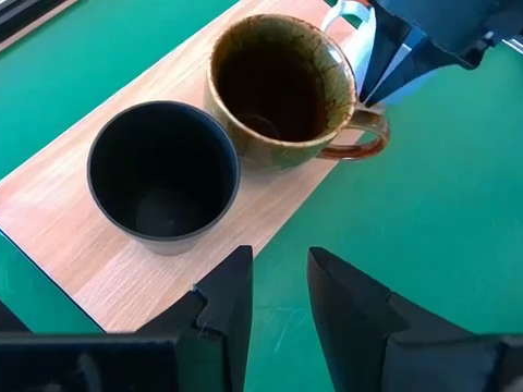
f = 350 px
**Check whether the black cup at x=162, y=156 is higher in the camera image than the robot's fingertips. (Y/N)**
Y.

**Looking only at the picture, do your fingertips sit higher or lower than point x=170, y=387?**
In the picture, the fingertips appear higher than point x=170, y=387.

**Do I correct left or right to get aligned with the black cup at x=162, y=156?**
The black cup at x=162, y=156? left.

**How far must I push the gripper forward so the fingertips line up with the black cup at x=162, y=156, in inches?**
About 5.7 inches along the axis.

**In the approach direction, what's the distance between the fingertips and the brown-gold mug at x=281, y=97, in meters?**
Looks like 0.228 meters.

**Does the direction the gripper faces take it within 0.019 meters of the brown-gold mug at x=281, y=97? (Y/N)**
N

